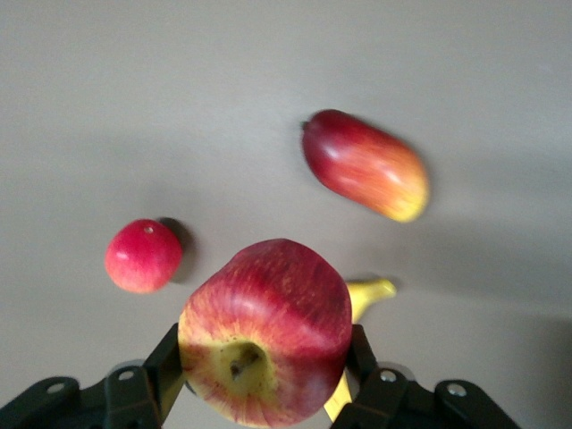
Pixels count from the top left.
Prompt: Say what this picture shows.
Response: It shows your black gripper around a red and yellow apple, with a few other fruits on a plain grey surface.

Prompt: Measure the straight-line distance from the apple at pixel column 264, row 329 to pixel column 327, row 373.
Response: I get 2.8cm.

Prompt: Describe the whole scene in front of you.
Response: A large red and yellow apple is between the two black jaws of your gripper, with part of something yellow that looks like a banana showing behind it. Farther back on a plain grey surface lie a small round pinkish-red fruit on the left and an oblong red and yellow fruit, like a mango, on the right. The surface is otherwise bare, with some soft shadows.

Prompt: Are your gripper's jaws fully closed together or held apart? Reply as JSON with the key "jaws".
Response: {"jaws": "held apart"}

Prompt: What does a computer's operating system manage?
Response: Its hardware and running programs

Prompt: I want the depth gap: how far behind the apple at pixel column 264, row 329 is pixel column 381, row 350?
Response: Roughly 24.3cm farther from the camera.

